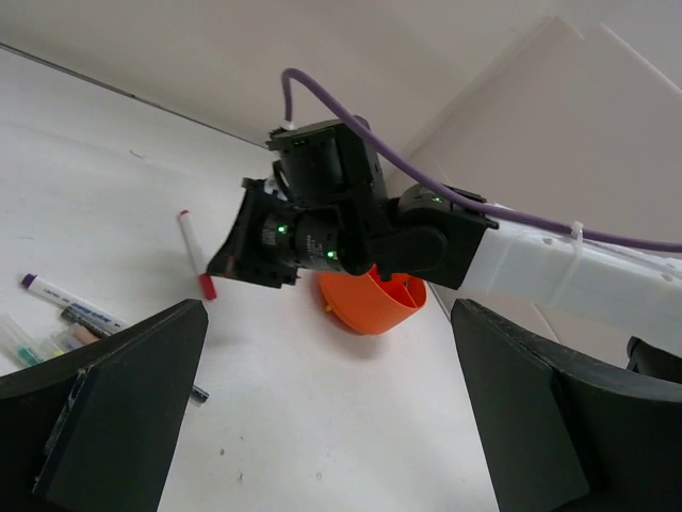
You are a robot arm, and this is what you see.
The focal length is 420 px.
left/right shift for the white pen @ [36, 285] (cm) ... left: 24
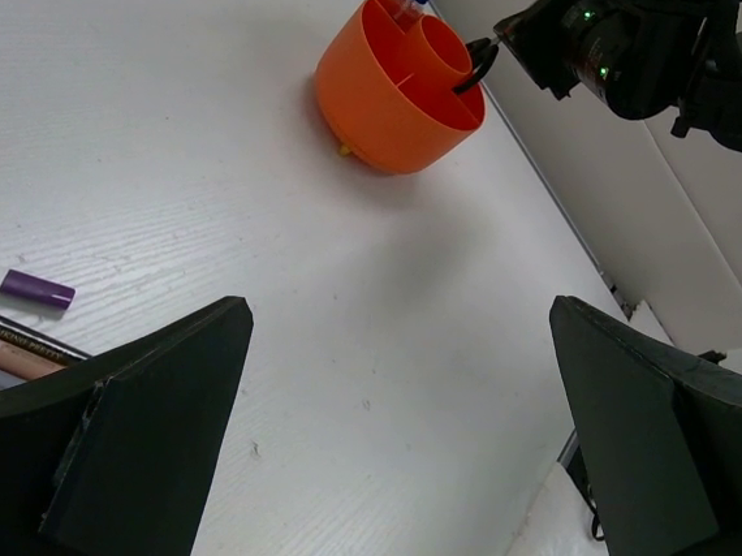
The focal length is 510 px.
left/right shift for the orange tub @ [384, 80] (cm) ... left: 2
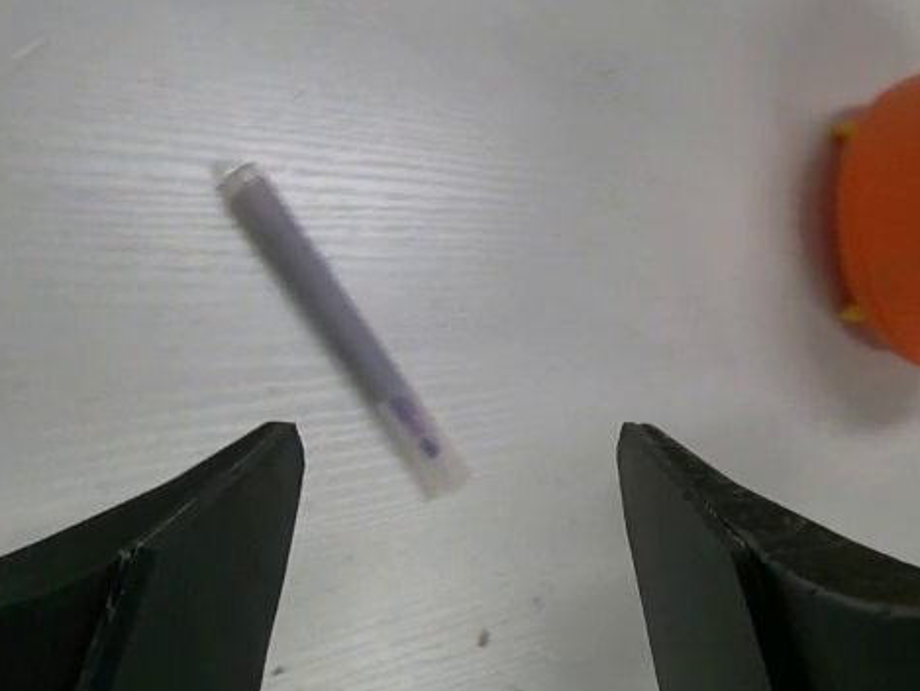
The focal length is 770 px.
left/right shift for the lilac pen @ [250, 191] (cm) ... left: 6
